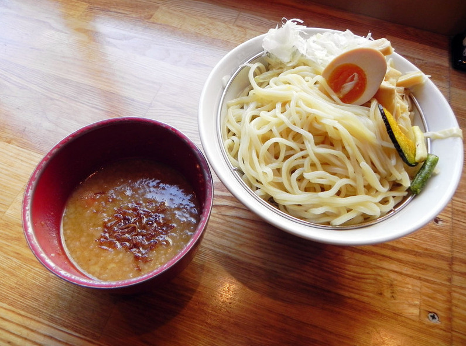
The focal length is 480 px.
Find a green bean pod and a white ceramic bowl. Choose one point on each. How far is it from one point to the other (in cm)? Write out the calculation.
Green bean pod: pixel (424, 173), depth ≈ 37.7 cm
White ceramic bowl: pixel (320, 234), depth ≈ 34.4 cm
Offset across the image ≈ 9.7 cm
Depth offset = 37.7 - 34.4 = 3.3 cm
Straight-line distance = √(offset across the image² + depth offset²) = √(9.7² + 3.3²) = 10.2 cm
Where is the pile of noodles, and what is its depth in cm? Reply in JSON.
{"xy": [313, 145], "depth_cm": 38.8}
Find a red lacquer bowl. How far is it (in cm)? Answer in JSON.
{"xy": [87, 163], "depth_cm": 37.8}
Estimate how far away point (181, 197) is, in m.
0.374
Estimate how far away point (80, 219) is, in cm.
36.3
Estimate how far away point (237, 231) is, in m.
0.406
